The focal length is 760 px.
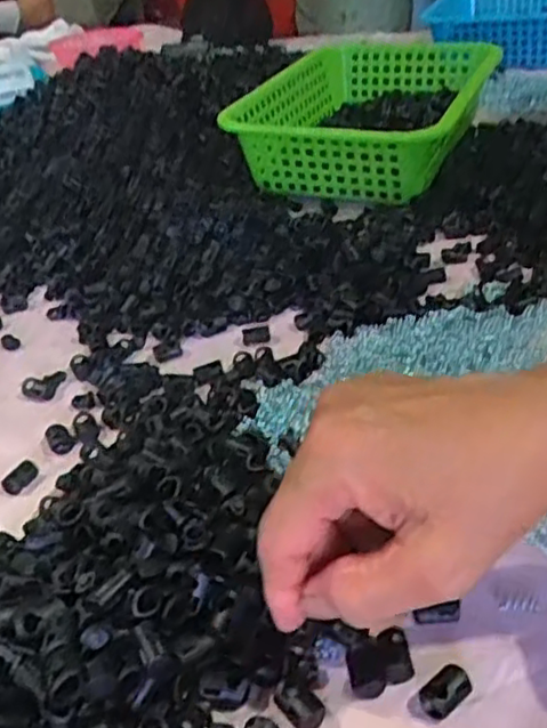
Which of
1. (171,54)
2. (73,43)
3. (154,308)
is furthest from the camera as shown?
(73,43)

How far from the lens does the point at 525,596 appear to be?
327 millimetres

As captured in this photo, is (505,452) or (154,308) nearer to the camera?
(505,452)

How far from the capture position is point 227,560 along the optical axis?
13.16 inches

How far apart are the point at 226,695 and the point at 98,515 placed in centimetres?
10.2

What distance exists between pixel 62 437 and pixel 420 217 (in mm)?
348

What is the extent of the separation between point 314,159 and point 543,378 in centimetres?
45.1

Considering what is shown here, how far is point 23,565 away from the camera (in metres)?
0.344

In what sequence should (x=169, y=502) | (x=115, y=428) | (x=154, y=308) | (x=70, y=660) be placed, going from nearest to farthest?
(x=70, y=660) → (x=169, y=502) → (x=115, y=428) → (x=154, y=308)

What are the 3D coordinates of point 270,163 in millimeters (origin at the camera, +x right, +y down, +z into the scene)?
(-3, -183, 695)

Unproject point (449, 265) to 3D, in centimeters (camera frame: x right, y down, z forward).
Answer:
(13.4, -7.5, 57.2)

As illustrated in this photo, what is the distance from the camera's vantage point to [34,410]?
484 millimetres

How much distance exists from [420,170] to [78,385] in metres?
0.345

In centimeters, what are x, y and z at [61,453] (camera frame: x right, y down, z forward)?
(-12.3, 5.2, 44.7)

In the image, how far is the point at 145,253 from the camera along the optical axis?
59.3cm

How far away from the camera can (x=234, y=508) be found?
36.4cm

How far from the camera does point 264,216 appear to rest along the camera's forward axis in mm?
590

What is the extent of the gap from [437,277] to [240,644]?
33.6 cm

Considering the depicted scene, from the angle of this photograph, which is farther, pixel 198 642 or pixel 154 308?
pixel 154 308

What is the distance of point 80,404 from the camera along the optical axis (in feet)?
1.591

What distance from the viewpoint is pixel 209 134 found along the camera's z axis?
31.41 inches

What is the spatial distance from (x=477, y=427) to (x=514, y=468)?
1.8 centimetres
